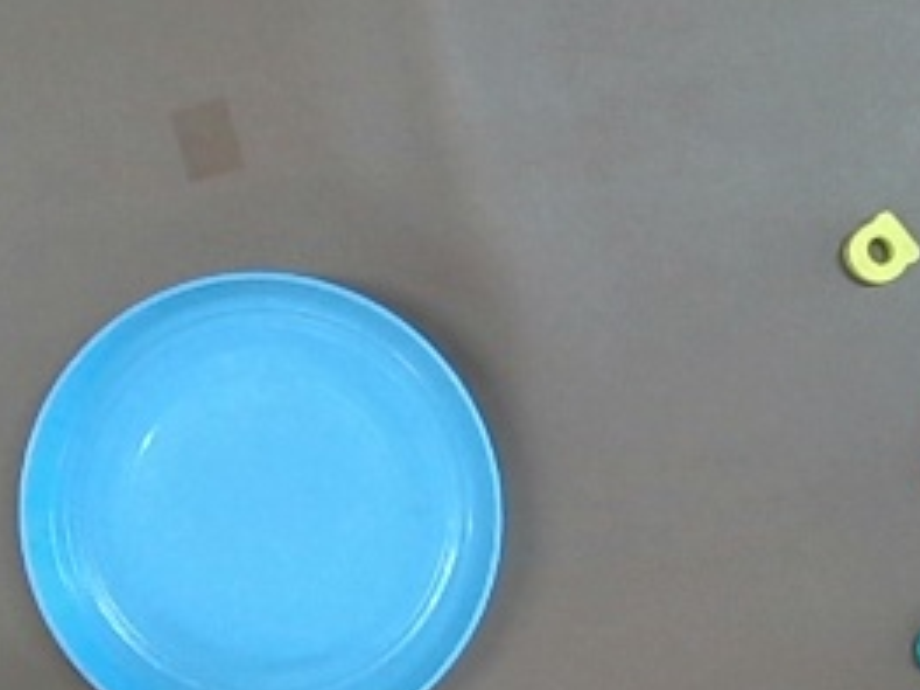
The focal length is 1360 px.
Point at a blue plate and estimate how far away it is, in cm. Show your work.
Pixel: (257, 481)
Edge pixels: (22, 514), (501, 514)
Apparent size = 501 − 22 = 479 px
True size ≈ 19.7 cm
Distance = focal length × true size / apparent size = 1360 × 19.7 / 479 = 55.9 cm
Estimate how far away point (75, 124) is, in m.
0.561
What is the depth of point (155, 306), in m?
0.548
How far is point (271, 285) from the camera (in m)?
0.547
